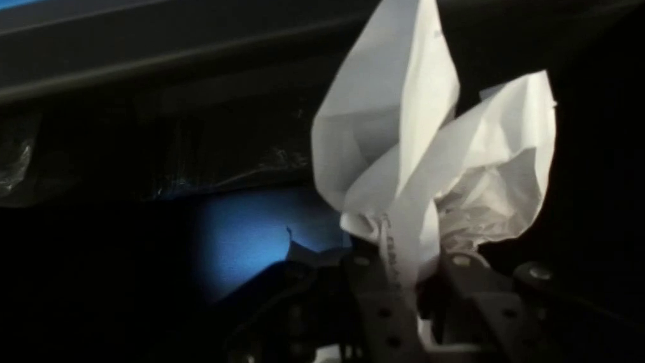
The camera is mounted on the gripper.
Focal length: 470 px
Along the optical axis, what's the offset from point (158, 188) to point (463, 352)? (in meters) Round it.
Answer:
-0.43
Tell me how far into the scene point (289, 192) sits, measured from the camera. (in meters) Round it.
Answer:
0.62
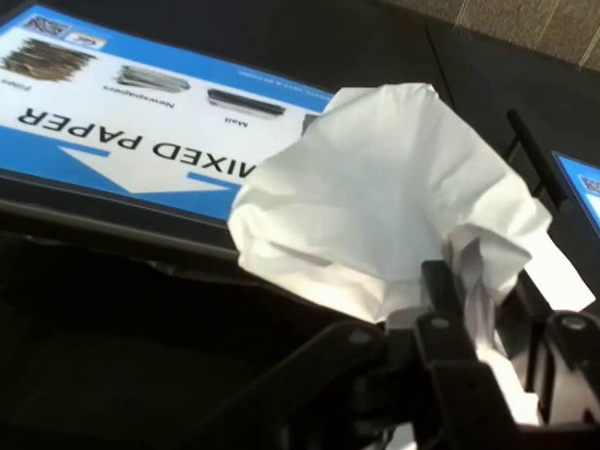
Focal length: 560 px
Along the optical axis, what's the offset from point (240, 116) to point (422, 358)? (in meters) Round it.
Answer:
-0.31
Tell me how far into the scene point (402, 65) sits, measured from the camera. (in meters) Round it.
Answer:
0.61
